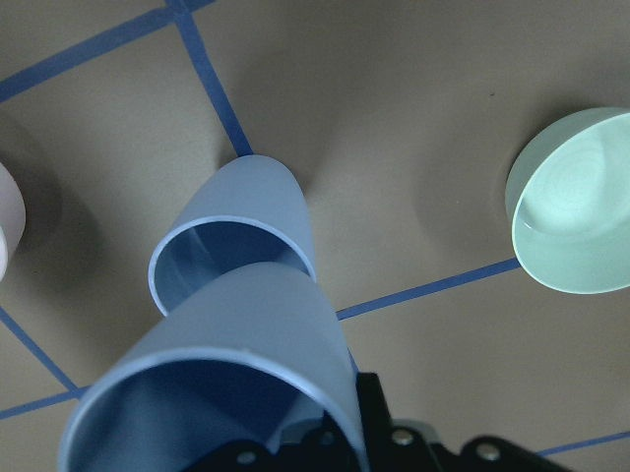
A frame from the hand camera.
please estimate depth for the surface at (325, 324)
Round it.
Estimated at 6 in.
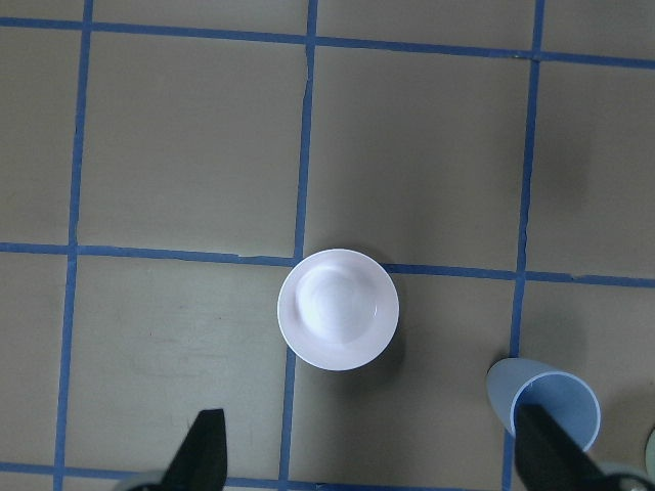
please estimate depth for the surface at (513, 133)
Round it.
Estimated at 20 in.
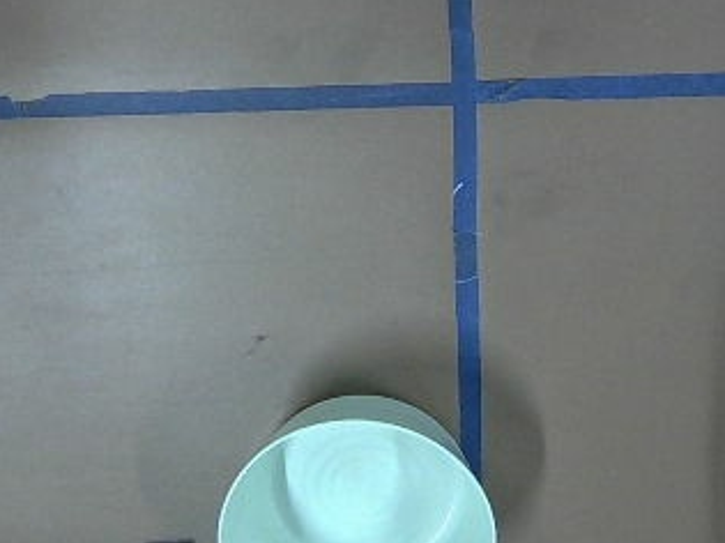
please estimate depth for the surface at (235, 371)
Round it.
Estimated at 19 in.
